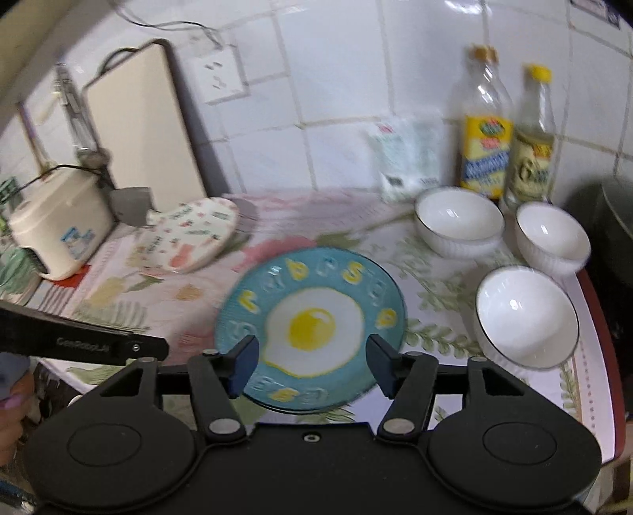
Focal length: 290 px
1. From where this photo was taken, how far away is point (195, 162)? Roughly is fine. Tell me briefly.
It's 50 cm away.
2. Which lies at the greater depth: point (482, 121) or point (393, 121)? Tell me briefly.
I'd go with point (393, 121).
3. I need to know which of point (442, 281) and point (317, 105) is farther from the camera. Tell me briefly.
Point (317, 105) is more distant.
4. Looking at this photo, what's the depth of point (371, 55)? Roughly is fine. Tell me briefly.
It's about 34 cm away.
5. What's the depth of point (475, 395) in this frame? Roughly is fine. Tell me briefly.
The camera is 7 cm from point (475, 395).
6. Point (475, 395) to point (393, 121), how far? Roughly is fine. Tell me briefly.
I get 43 cm.
